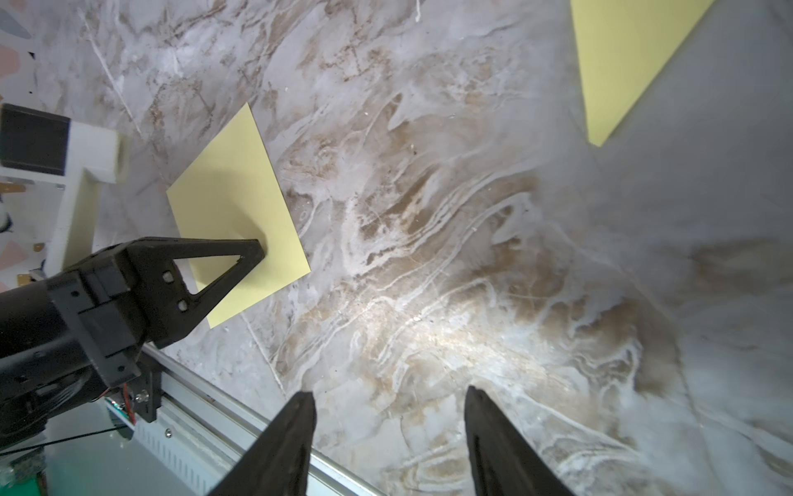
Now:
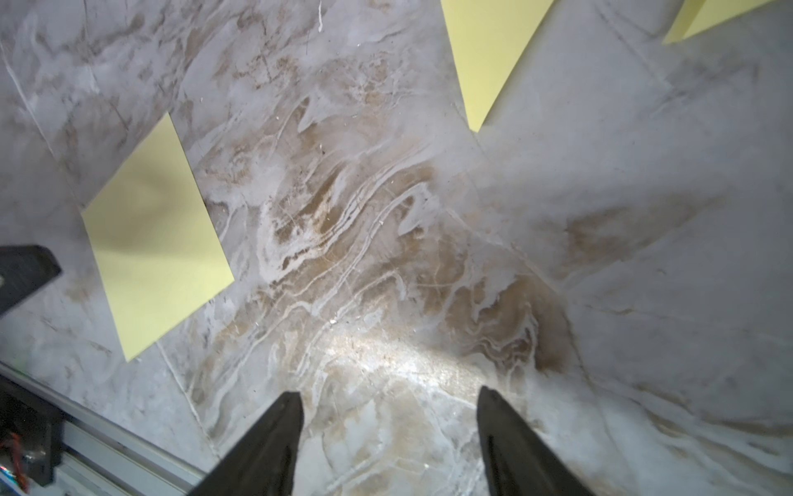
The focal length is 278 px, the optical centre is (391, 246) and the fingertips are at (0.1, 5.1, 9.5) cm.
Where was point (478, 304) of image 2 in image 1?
[576, 321]
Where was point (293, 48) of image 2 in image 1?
[385, 39]
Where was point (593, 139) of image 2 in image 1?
[740, 162]
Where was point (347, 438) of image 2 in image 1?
[426, 424]
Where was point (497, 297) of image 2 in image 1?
[598, 317]
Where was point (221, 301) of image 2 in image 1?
[305, 287]
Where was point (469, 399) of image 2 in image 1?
[556, 408]
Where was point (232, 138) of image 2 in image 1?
[318, 131]
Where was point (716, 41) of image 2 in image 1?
out of view
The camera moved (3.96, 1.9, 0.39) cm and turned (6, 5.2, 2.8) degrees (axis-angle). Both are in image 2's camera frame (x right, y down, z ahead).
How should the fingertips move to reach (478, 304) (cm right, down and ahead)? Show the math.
In image 1: (576, 321)
Lens distortion: small
Without the rotation = (576, 321) rotated by (-6, -5.2, -2.8) degrees = (551, 340)
Disparity in x = 551 - 478 = 73 px
Pixels from centre = 551 - 391 = 160 px
Depth = (focal length * move right - pixels from centre * move ahead) / disparity = (278 * 3.96 - 160 * 0.39) / 73 = (1100.88 - 62.4) / 73 = 1038.48 / 73 = 14.2 cm
Right of the camera ≈ 4.5 cm
Down from the camera ≈ 2.8 cm
Offset = (right, down, depth) - fingertips = (4.5, 2.8, 14.2) - (0.1, 5.1, 9.5) = (4.4, -2.3, 4.7) cm
Between the fingers? no
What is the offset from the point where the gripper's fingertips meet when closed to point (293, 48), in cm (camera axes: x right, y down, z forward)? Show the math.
In image 1: (385, 39)
Lens distortion: small
Without the rotation = (385, 39) rotated by (-6, -5.2, -2.8) degrees = (352, 81)
Disparity in x = 352 - 293 = 59 px
Pixels from centre = 352 - 391 = -39 px
Depth = (focal length * move right - pixels from centre * move ahead) / disparity = (278 * 3.96 - (-39) * 0.39) / 59 = (1100.88 - (-15.21)) / 59 = 1116.09 / 59 = 18.9 cm
Right of the camera ≈ -6.7 cm
Down from the camera ≈ -12.5 cm
Offset = (right, down, depth) - fingertips = (-6.7, -12.5, 18.9) - (0.1, 5.1, 9.5) = (-6.8, -17.6, 9.4) cm
Between the fingers? no
